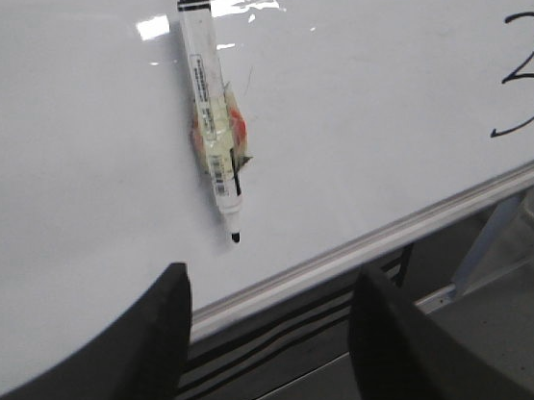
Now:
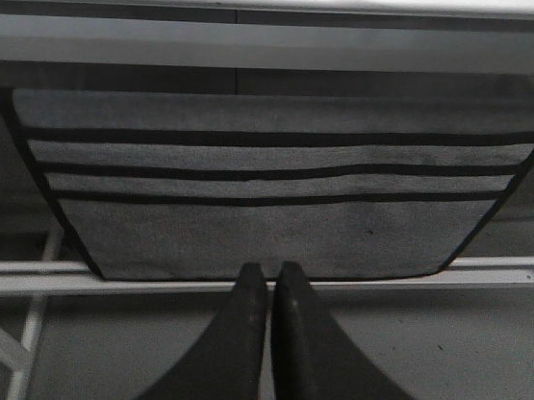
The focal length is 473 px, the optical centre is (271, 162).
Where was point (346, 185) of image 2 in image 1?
[277, 344]
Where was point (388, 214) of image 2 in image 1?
[317, 339]
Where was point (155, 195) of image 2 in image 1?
out of view
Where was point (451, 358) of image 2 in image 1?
hidden
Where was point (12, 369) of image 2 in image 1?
out of view
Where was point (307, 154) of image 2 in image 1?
[238, 349]
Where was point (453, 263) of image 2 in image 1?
hidden
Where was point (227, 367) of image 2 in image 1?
on the gripper
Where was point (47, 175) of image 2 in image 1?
out of view
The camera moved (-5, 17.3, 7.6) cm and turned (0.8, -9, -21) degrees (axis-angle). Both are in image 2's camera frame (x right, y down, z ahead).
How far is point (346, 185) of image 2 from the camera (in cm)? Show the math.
In image 1: (277, 344)
Lens distortion: small
Corrected for the turn = (277, 344) rotated by (-0.8, 9, 21) degrees = (283, 356)
Parallax in y = 356 - 185 = 171 px
Pixels from centre = 356 - 162 = 194 px
Depth = (focal length · move down - pixels from centre · move ahead) / parallax = (473 · 17.3 - 194 · 7.6) / 171 = (8182.9 - 1474.4) / 171 = 6708.5 / 171 = 39.2 cm
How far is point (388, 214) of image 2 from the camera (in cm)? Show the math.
In image 1: (317, 339)
Lens distortion: small
Corrected for the turn = (317, 339) rotated by (-0.8, 9, 21) degrees = (322, 368)
Parallax in y = 368 - 214 = 154 px
Pixels from centre = 368 - 162 = 206 px
Depth = (focal length · move down - pixels from centre · move ahead) / parallax = (473 · 17.3 - 206 · 7.6) / 154 = (8182.9 - 1565.6) / 154 = 6617.3 / 154 = 43.0 cm
